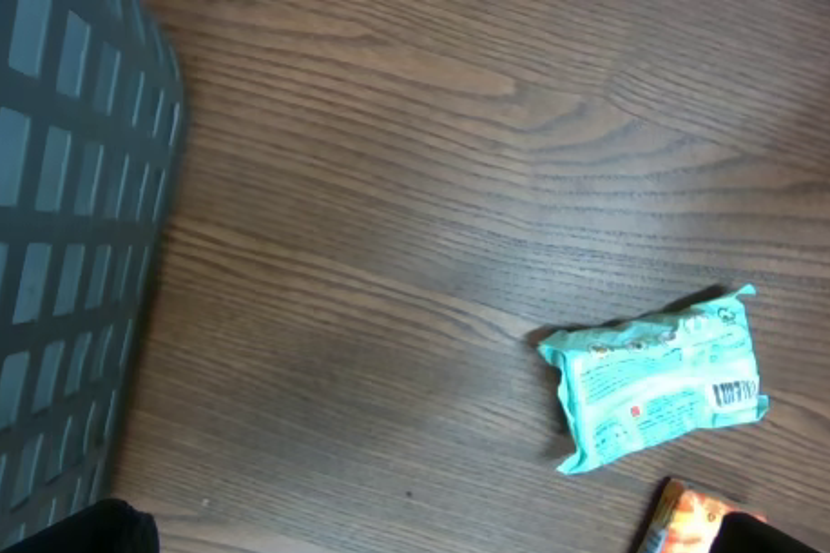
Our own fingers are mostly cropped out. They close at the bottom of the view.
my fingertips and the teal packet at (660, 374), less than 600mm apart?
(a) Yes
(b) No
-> a
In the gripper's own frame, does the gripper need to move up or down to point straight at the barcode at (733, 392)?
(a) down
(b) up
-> a
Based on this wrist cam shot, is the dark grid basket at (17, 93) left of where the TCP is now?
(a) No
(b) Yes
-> b
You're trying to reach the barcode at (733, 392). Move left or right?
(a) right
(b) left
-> a
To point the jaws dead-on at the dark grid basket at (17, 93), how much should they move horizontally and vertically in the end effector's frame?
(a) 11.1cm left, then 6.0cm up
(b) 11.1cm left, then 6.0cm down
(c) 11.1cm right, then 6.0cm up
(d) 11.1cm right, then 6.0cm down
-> a
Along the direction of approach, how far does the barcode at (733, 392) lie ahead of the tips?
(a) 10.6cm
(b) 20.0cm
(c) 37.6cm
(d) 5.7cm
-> b
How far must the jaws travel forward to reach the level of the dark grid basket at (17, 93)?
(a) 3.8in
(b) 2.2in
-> a
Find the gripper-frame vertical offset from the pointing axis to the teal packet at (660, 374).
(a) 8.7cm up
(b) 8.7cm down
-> b
